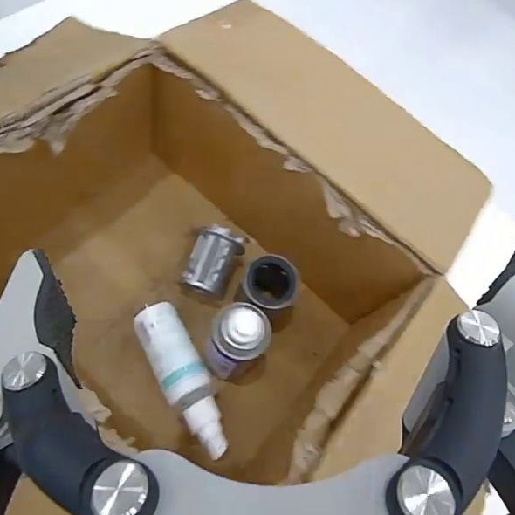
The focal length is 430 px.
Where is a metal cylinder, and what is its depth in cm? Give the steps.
Location: (210, 260)
Endpoints: (201, 292), (226, 228)
Size in pixels = √((226 − 201)² + (292 − 228)²) = 69 px
Real size ≈ 6.2 cm
Depth = focal length × real size / size in pixels = 430 × 6.2 / 69 = 38.6 cm
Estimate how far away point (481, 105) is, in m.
1.767
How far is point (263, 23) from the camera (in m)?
0.392
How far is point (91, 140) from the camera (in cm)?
37.1
